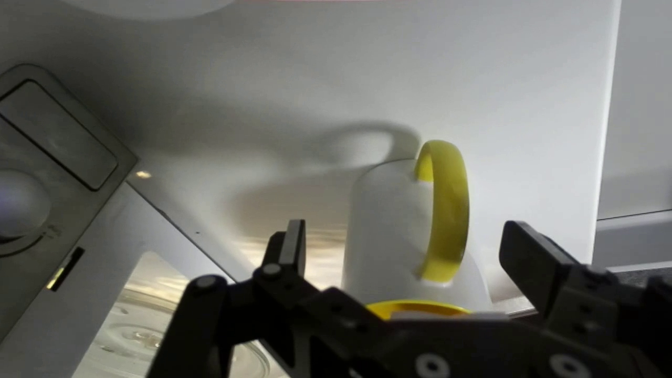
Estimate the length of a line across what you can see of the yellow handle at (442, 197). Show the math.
Actual size ≈ 7.0 cm
Edges: (439, 141), (447, 281)
Size in the image = √((447 − 439)² + (281 − 141)²) = 140 px
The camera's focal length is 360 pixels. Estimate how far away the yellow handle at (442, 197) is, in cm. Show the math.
Depth = focal length × actual size / size in the image = 360 × 7.0 / 140 = 18.0 cm
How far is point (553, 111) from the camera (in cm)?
19.0
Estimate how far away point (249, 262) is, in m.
0.341
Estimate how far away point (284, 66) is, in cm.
18.9
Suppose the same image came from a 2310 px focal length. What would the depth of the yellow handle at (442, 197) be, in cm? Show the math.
Depth = focal length × actual size / size in the image = 2310 × 7.0 / 140 = 115.5 cm
